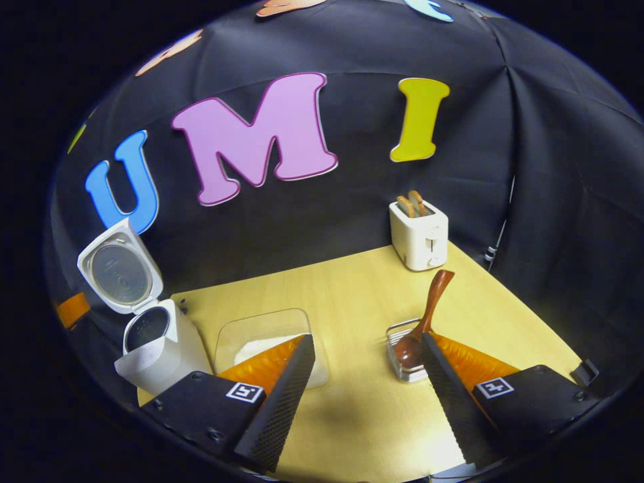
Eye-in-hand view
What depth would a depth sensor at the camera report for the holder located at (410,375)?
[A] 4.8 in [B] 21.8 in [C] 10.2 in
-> C
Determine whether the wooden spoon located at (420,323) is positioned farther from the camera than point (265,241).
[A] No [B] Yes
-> A
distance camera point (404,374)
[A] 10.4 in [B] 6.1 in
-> A
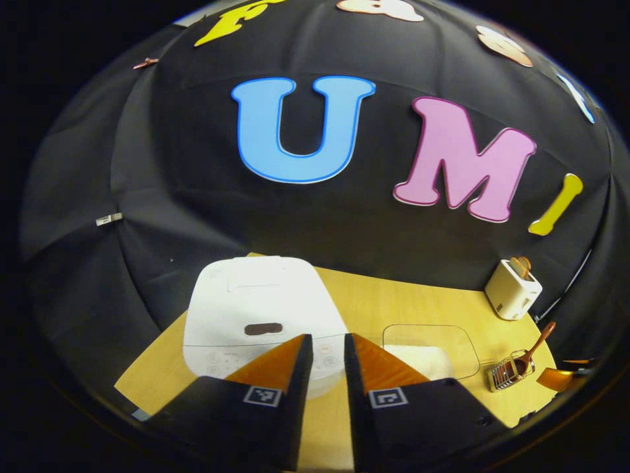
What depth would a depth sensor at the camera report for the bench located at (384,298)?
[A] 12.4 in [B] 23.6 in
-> B
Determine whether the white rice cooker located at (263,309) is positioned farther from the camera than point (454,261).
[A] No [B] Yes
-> A
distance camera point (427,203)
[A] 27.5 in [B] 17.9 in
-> B
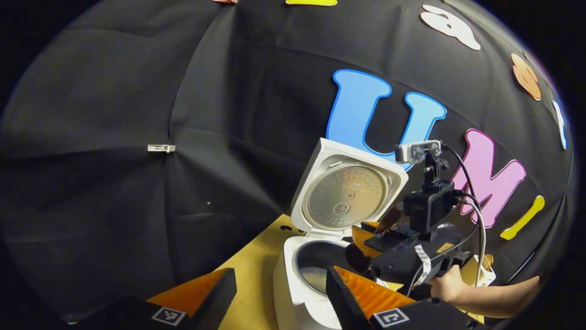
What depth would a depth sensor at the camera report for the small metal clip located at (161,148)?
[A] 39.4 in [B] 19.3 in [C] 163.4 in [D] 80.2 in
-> B
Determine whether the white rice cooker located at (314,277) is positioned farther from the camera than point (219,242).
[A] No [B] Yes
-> A
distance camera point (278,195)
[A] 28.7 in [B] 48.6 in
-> A
